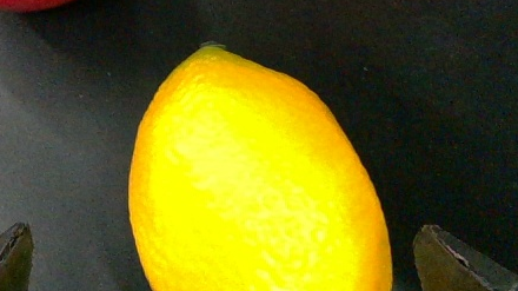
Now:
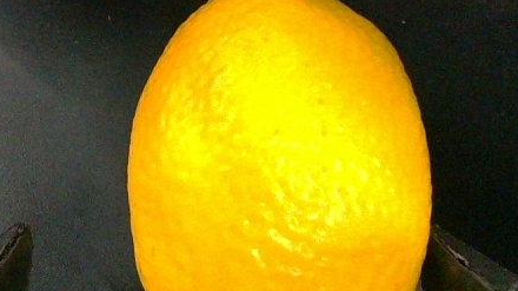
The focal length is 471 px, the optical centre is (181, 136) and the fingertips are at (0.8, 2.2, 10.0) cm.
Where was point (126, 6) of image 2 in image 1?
[123, 63]
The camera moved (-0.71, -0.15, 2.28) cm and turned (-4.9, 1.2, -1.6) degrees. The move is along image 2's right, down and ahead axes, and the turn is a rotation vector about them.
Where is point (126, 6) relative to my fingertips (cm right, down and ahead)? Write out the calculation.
Same point in image 1: (123, 63)
Lens distortion: small
Without the rotation = (123, 63) rotated by (4.9, -1.2, 1.6) degrees = (115, 19)
Shift in y = 19 − 6 = 13 px
Pixels from centre = 19 − 136 = -117 px
Depth = (focal length × move down − pixels from centre × move ahead) ÷ shift = (471 × (-0.15) − (-117) × 2.28) ÷ 13 = (-70.65 − (-266.76)) ÷ 13 = 196.11 ÷ 13 = 15.1 cm
Right of the camera = (x − centre x) × depth ÷ focal length = (126 − 181) × 15.1 ÷ 471 = -1.8 cm
Down from the camera = (y − centre y) × depth ÷ focal length = (6 − 136) × 15.1 ÷ 471 = -4.2 cm
From the fingertips = (right, down, depth) − fingertips = (-1.8, -4.2, 15.1) − (0.8, 2.2, 10.0) = (-2.6, -6.4, 5.1) cm
Would closing now pinch that exact spot? no
